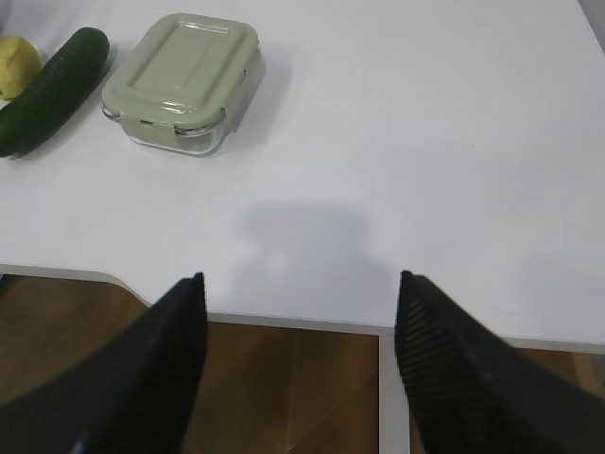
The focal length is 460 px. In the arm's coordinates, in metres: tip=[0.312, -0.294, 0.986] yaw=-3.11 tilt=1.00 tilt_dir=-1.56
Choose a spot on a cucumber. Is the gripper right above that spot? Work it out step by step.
Cucumber: at (72, 73)
Spot straight below the gripper: (286, 424)
Error right in the image ~ -0.193 m
Error up in the image ~ 0.291 m
Image right, in the arm's axes = (cos(yaw), sin(yaw)) = (cos(-3.11), sin(-3.11)) = (-1.000, -0.032)
Image up, in the arm's axes = (-sin(yaw), cos(yaw)) = (0.032, -1.000)
Move = error right * image right + error up * image up = -0.193 * (-1.000, -0.032) + 0.291 * (0.032, -1.000) = (0.202, -0.285) m
New position = tip + move = (0.312, -0.294) + (0.202, -0.285) = (0.514, -0.579) m
Distance to move = sqrt(0.202**2 + (-0.285)**2) = 0.349 m
Lined up (within 0.02 m)? 0.349 >= 0.02, so no
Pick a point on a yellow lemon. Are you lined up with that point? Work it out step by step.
Yellow lemon: at (20, 59)
Spot straight below the gripper: (286, 424)
Error right in the image ~ -0.246 m
Error up in the image ~ 0.313 m
Image right, in the arm's axes = (cos(yaw), sin(yaw)) = (cos(-3.11), sin(-3.11)) = (-1.000, -0.032)
Image up, in the arm's axes = (-sin(yaw), cos(yaw)) = (0.032, -1.000)
Move = error right * image right + error up * image up = -0.246 * (-1.000, -0.032) + 0.313 * (0.032, -1.000) = (0.256, -0.305) m
New position = tip + move = (0.312, -0.294) + (0.256, -0.305) = (0.568, -0.599) m
Distance to move = sqrt(0.256**2 + (-0.305)**2) = 0.398 m
Lined up (within 0.02 m)? 0.398 >= 0.02, so no
